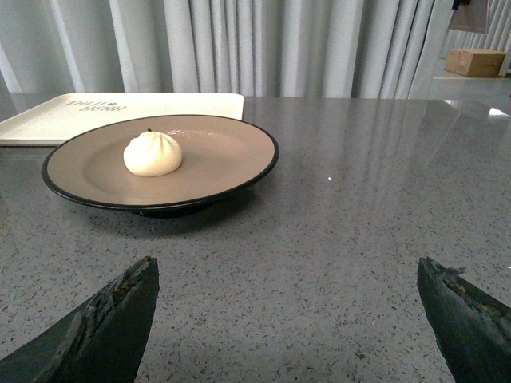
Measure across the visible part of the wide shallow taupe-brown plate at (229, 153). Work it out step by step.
Physical size ≈ 21.2 cm
Edges: (42, 175), (278, 152)
Size in the image = sqrt((278 - 42)^2 + (175 - 152)^2) = 237 px
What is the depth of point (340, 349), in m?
0.19
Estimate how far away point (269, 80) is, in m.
0.71
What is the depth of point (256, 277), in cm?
23.5
